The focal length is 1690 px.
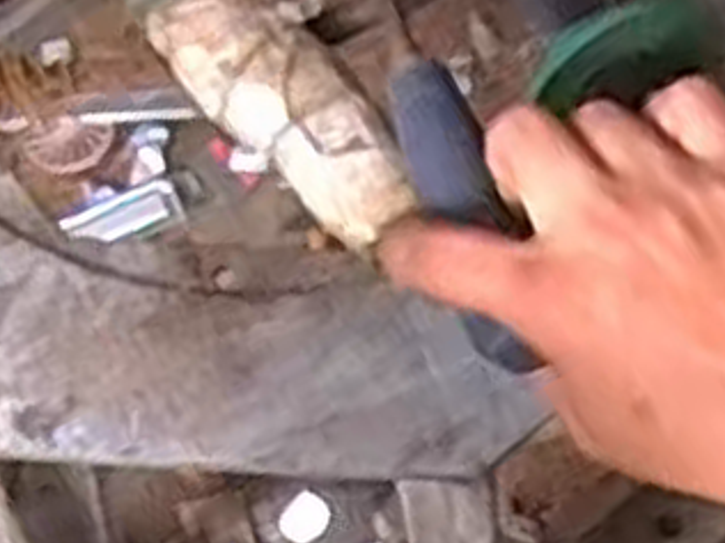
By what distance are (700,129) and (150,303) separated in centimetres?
18.5

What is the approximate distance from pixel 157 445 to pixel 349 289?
0.077 m

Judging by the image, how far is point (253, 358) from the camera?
20.58 inches

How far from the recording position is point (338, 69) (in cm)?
54.9

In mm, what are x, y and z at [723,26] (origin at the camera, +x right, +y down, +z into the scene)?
(119, -80, 560)

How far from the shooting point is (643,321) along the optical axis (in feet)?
1.401

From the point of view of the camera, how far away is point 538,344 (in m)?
0.445

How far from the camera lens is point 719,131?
450 millimetres

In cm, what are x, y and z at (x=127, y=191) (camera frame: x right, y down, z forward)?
(-12.8, -4.4, 92.8)

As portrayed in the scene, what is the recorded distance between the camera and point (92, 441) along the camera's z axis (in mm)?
516

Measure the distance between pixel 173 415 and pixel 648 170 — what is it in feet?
0.550

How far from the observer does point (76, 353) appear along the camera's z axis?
0.529 metres

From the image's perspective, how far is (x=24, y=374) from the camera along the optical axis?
526 mm

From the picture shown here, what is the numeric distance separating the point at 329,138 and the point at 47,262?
9.8 centimetres

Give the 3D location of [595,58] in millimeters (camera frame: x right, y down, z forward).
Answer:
(70, -64, 510)

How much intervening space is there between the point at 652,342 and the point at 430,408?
110mm

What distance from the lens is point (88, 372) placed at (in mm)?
524
